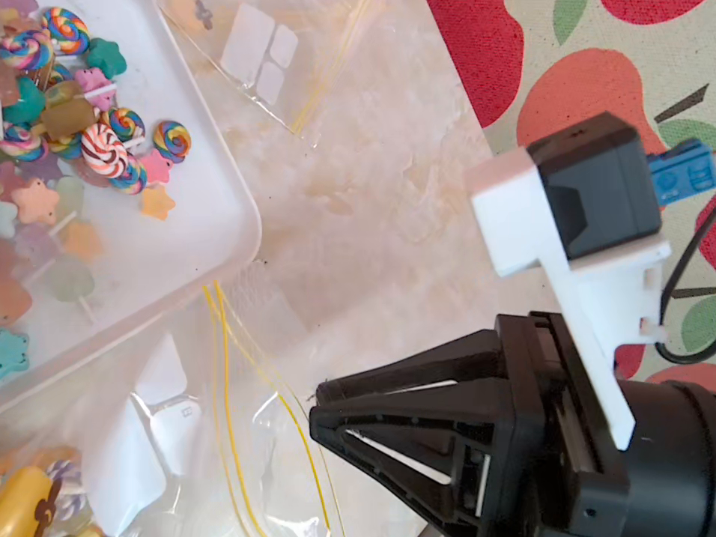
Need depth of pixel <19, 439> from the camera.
Roughly 21.9 cm
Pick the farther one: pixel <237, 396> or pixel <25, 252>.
Pixel <237, 396>
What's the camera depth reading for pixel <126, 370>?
Roughly 26.3 cm
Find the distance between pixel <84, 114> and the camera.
Roughly 25.8 cm
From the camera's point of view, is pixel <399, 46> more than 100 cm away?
No
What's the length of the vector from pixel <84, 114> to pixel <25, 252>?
Roughly 7.8 cm
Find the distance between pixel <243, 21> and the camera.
Roughly 37.7 cm
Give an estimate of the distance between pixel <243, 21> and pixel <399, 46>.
Roughly 19.2 cm
